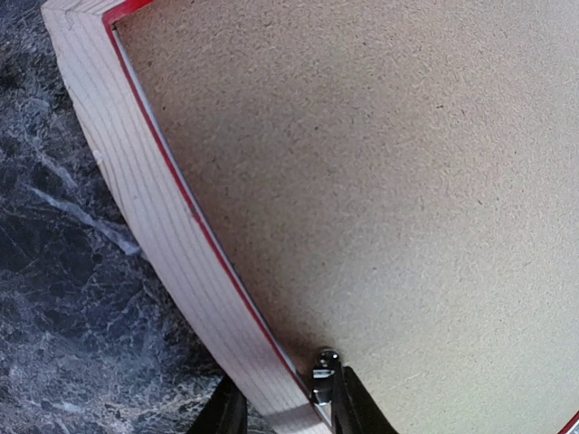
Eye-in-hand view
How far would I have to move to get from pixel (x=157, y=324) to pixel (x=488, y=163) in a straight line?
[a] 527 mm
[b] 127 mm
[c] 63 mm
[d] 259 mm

b

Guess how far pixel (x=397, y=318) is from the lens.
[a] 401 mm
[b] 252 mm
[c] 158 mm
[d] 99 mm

d

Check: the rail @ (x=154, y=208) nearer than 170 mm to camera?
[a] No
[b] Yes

b

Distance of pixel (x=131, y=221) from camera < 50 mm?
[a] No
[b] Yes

a

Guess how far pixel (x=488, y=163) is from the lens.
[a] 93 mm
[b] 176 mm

a

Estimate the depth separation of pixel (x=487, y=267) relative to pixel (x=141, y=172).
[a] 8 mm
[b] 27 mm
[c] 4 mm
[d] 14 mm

b

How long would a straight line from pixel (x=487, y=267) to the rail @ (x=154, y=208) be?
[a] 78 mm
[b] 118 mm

b

